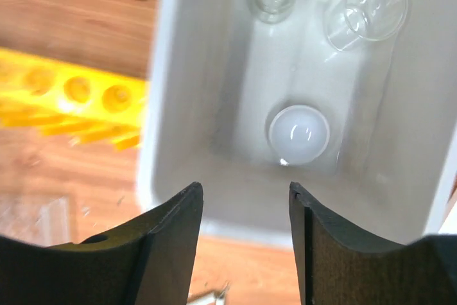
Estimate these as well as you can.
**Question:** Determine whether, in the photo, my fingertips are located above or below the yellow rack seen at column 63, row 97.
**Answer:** below

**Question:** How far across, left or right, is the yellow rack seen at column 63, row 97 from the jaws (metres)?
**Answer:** left 0.152 m

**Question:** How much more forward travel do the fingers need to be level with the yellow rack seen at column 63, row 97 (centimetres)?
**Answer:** 9.6 cm

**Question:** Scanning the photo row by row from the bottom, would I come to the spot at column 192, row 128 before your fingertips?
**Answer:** no

